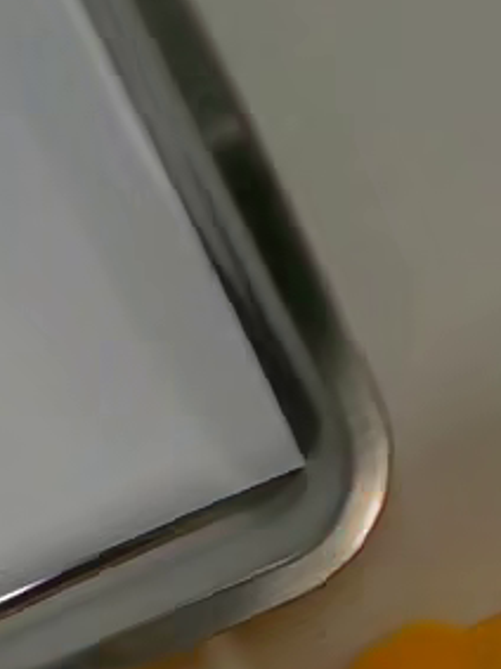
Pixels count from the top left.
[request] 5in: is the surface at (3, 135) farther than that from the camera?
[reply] yes
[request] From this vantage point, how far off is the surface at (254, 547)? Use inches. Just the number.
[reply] 9.3
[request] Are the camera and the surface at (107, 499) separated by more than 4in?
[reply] yes
